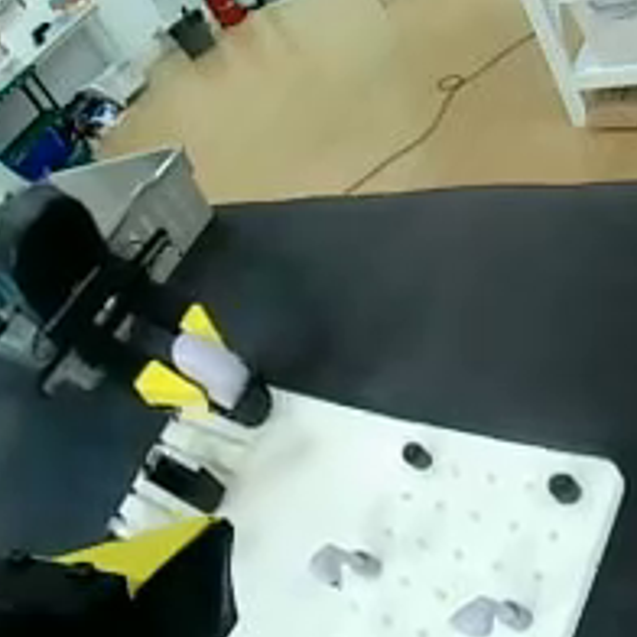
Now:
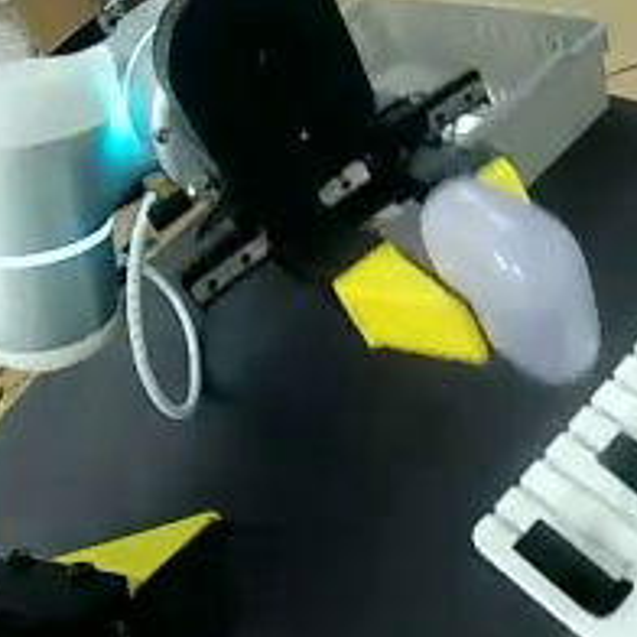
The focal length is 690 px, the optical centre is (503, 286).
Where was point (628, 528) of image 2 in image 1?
hidden
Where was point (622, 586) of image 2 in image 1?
hidden
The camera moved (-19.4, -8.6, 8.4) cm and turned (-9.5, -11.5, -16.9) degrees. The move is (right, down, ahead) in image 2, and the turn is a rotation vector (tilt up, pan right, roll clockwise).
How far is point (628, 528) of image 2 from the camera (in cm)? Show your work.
In image 1: hidden, so can't triangulate
Depth by eye ≈ 31.9 cm
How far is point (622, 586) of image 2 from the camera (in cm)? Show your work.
In image 1: hidden, so can't triangulate
Depth by eye ≈ 27.0 cm
